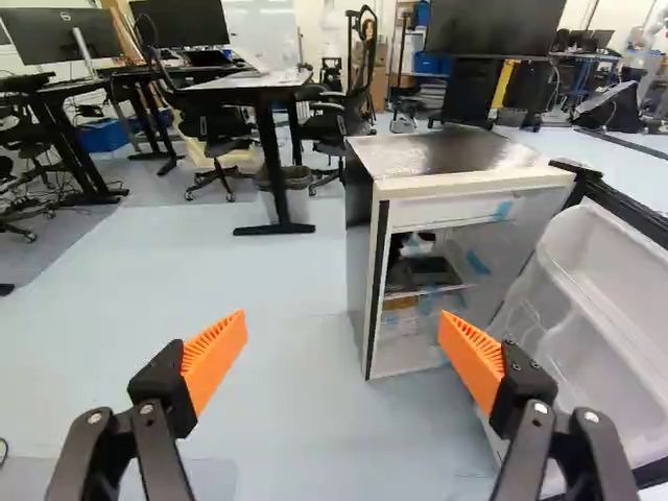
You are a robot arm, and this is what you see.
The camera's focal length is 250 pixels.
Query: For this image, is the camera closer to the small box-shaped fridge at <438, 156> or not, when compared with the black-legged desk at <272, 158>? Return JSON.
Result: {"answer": true}
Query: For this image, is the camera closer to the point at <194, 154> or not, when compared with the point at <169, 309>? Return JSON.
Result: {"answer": false}
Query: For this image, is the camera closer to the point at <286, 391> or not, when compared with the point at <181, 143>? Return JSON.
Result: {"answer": true}
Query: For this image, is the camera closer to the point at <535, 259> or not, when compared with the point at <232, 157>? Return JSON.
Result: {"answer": true}
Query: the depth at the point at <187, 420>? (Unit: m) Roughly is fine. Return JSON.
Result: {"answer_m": 0.1}
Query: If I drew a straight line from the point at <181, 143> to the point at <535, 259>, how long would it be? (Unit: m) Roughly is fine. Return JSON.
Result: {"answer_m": 4.2}
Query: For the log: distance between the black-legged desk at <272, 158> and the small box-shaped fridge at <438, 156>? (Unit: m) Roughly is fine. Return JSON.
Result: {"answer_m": 1.0}
